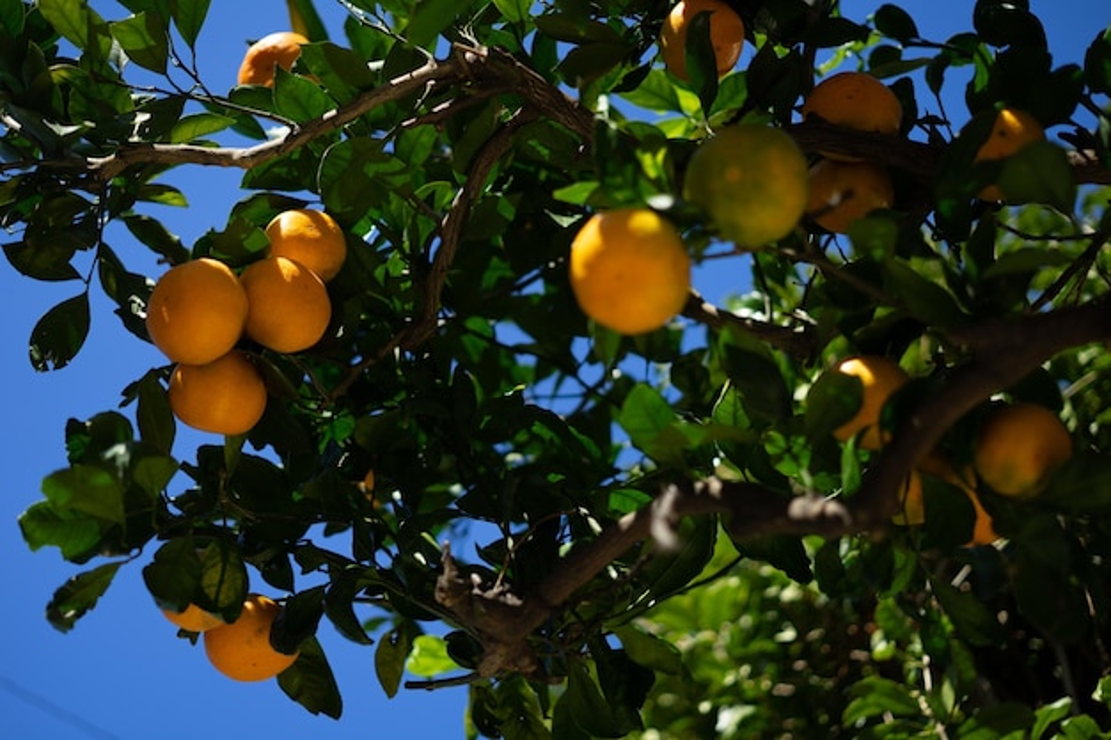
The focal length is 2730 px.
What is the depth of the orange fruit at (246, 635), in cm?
217.4
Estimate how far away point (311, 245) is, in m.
2.16
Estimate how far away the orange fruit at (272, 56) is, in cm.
241.4
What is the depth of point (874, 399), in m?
1.98
